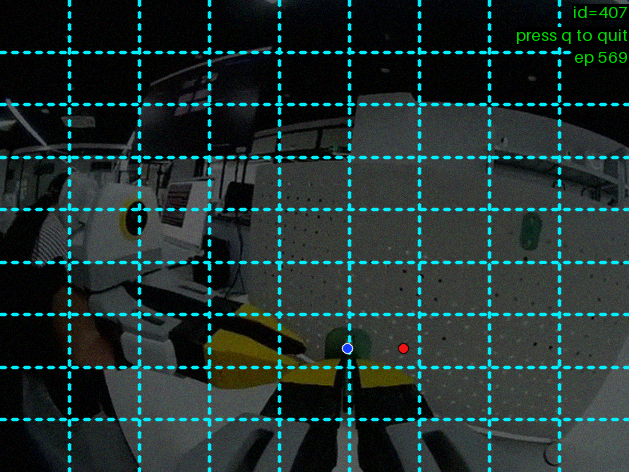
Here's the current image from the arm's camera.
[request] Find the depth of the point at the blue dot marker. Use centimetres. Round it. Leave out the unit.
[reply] 11
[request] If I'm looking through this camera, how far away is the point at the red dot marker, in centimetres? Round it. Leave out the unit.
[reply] 30
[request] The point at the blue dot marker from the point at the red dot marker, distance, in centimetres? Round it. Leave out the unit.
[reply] 24
